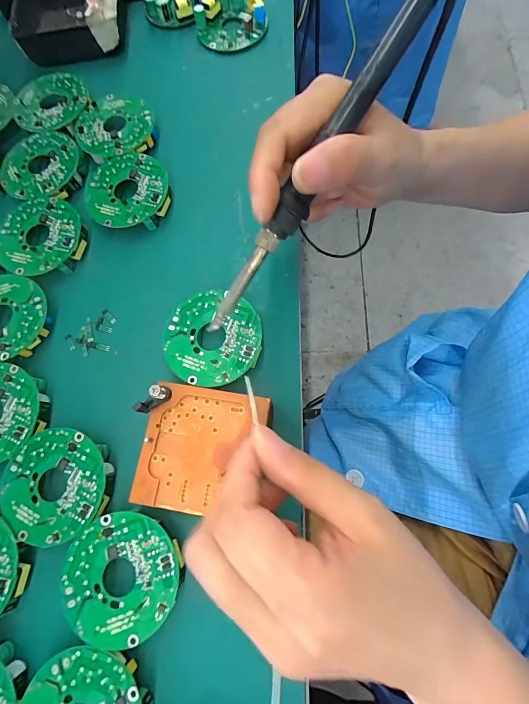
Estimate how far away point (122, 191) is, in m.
0.255
